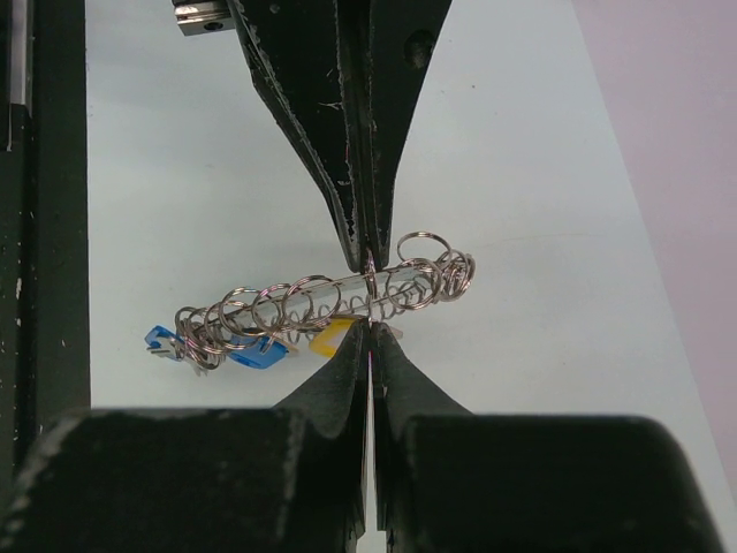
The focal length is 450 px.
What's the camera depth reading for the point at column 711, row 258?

roughly 58.8cm

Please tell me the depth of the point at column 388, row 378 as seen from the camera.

roughly 9.4cm

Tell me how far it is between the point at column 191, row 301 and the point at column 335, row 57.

roughly 30.1cm

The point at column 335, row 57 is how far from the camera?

roughly 10.6cm

